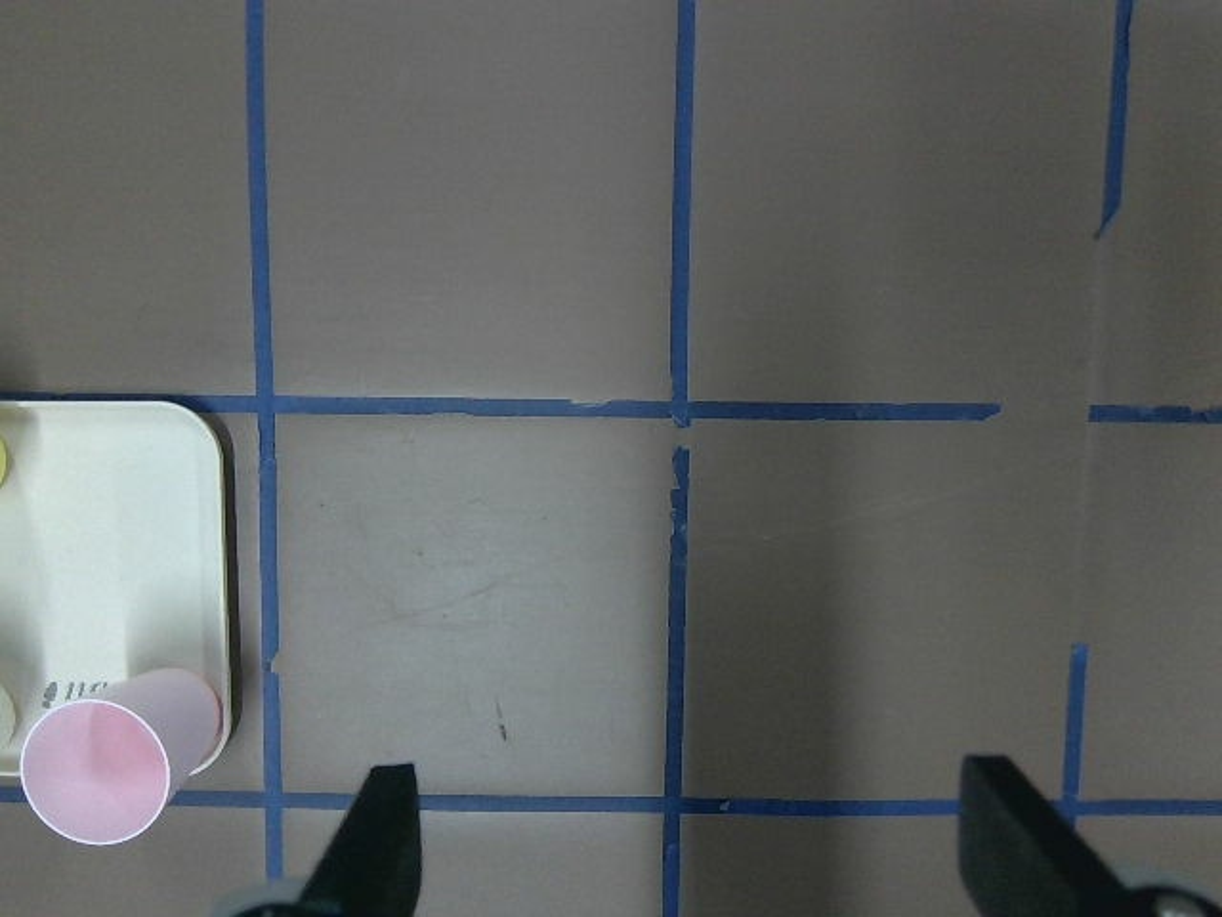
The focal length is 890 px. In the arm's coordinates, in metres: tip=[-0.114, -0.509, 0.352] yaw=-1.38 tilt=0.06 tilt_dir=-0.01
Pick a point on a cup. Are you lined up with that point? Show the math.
Cup: at (111, 753)
Where the gripper would land: (635, 527)
Error right in the image ≈ -0.289 m
Error up in the image ≈ -0.111 m
Image right, in the arm's axes = (cos(yaw), sin(yaw)) = (cos(-1.38), sin(-1.38)) = (0.190, -0.982)
Image up, in the arm's axes = (-sin(yaw), cos(yaw)) = (0.982, 0.190)
Move = error right × image right + error up × image up = -0.289 × (0.190, -0.982) + (-0.111) × (0.982, 0.190) = (-0.164, 0.263) m
New position = tip + move = (-0.114, -0.509) + (-0.164, 0.263) = (-0.278, -0.246) m
Distance to move = √((-0.164)² + 0.263²) = 0.310 m
Lined up (within 0.02 m)? 0.310 ≥ 0.02, so no
